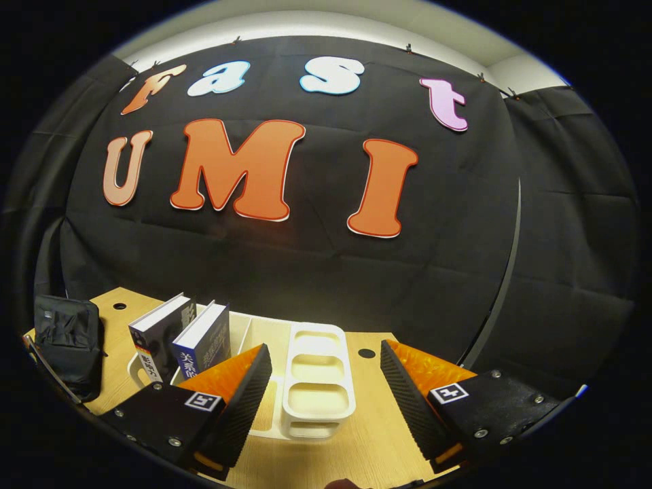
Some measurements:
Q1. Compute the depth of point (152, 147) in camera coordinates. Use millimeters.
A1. The scene depth at point (152, 147) is 443 millimetres.

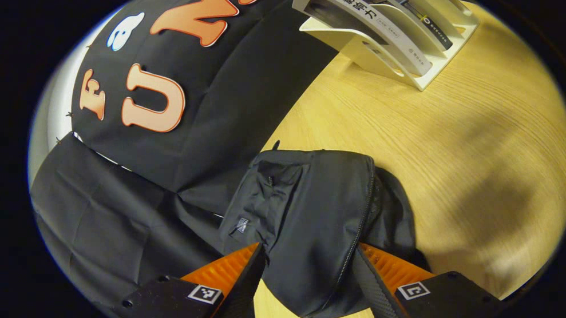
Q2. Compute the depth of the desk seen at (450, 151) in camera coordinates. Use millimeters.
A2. The scene depth at the desk seen at (450, 151) is 150 millimetres.

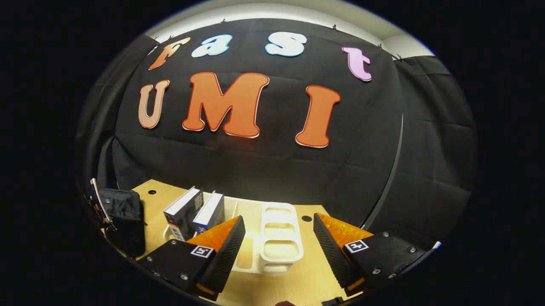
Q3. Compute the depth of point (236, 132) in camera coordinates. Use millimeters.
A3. The scene depth at point (236, 132) is 535 millimetres.

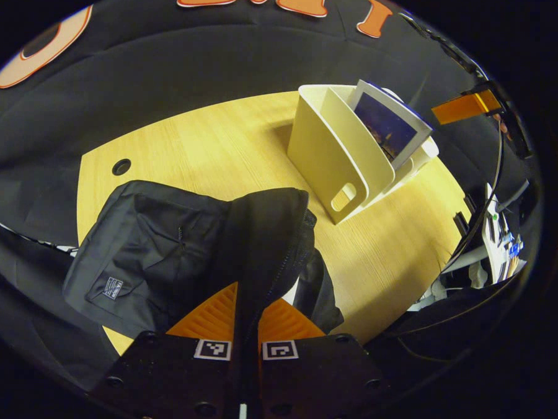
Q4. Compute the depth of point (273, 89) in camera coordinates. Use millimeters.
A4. The scene depth at point (273, 89) is 540 millimetres.

